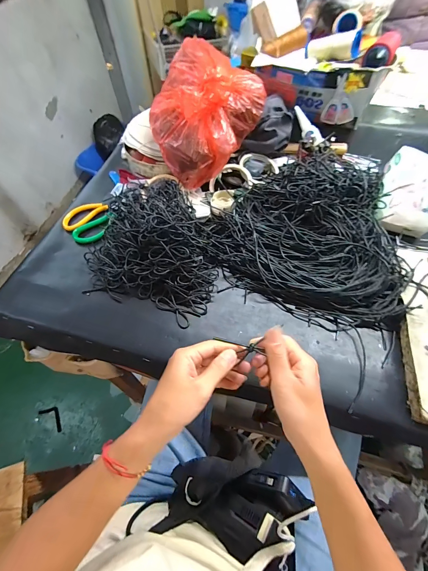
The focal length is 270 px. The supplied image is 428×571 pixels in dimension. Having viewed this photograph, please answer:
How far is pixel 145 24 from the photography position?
144.4cm

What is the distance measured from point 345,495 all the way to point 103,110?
2165 millimetres

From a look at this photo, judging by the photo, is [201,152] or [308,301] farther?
[201,152]

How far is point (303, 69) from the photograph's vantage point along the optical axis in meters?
0.532

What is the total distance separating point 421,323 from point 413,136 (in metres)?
0.469

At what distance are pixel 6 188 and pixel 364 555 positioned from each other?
63.98 inches

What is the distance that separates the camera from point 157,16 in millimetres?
1473

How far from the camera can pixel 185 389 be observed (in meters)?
0.257

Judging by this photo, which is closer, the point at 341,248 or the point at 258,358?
the point at 258,358

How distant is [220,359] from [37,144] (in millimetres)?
1613

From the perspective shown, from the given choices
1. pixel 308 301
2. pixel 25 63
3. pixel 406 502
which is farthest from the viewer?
pixel 25 63

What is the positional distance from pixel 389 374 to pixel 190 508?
33.1 cm

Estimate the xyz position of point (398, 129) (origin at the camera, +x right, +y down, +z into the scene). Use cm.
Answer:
(42.2, -35.8, 61.3)

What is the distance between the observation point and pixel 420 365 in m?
0.370

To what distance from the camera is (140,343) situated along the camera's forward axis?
0.437 m

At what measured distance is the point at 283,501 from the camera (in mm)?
351

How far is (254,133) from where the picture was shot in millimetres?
585

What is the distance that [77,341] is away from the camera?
18.51 inches

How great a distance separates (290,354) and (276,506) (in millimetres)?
225

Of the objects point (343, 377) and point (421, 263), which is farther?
point (421, 263)

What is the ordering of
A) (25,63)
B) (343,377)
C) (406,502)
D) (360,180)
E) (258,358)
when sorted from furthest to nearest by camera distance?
(25,63) > (406,502) > (360,180) > (343,377) > (258,358)

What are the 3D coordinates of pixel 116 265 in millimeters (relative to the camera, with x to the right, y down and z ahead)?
(-174, -36, 480)

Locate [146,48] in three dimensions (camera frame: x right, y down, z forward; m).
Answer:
(-0.388, -1.353, 1.529)
